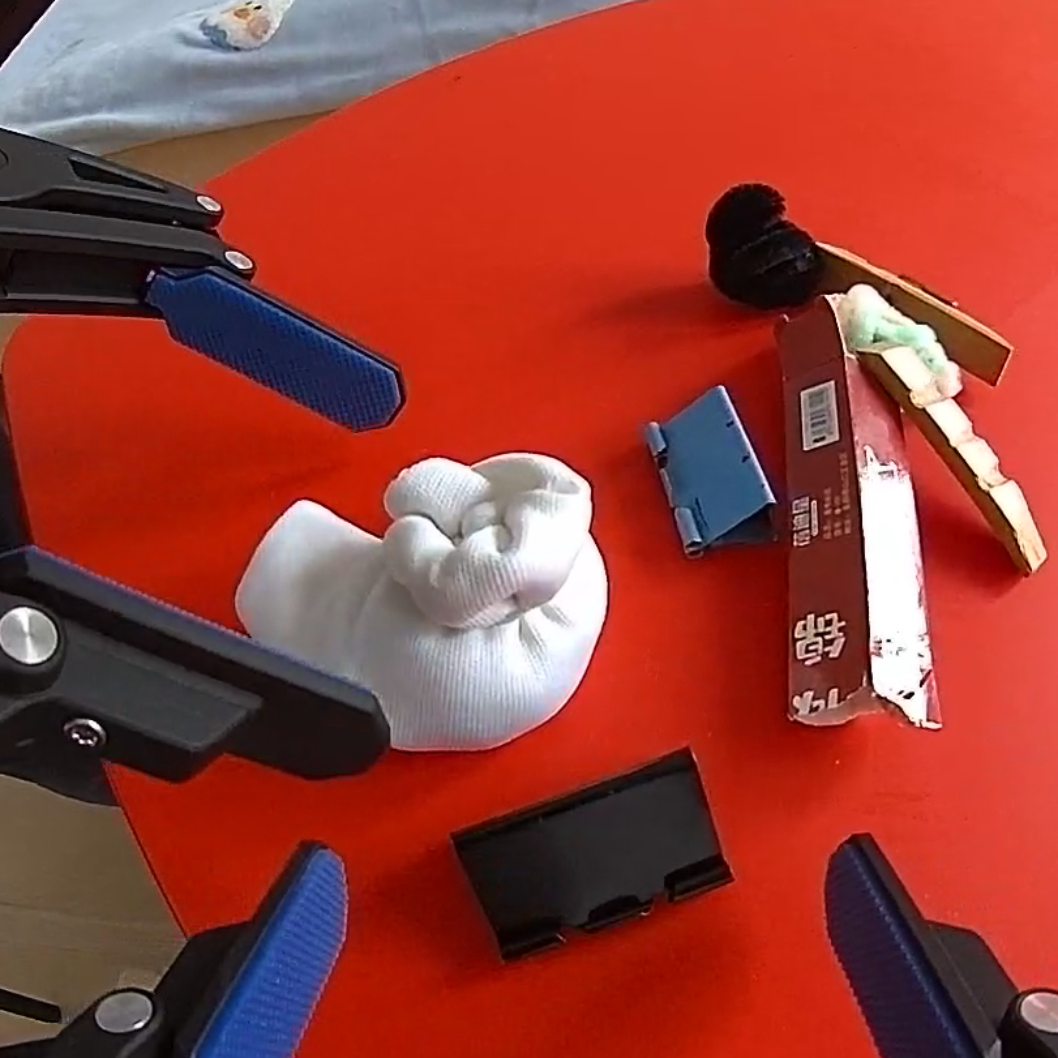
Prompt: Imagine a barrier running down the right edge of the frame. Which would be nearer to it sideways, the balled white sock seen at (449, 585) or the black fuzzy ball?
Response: the black fuzzy ball

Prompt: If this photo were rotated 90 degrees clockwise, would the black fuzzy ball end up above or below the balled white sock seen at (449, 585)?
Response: below

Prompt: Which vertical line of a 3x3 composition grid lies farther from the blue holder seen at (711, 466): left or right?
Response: left

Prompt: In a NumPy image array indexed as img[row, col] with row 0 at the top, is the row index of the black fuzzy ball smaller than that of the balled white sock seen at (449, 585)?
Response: yes

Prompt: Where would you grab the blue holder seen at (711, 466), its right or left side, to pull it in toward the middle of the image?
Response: left

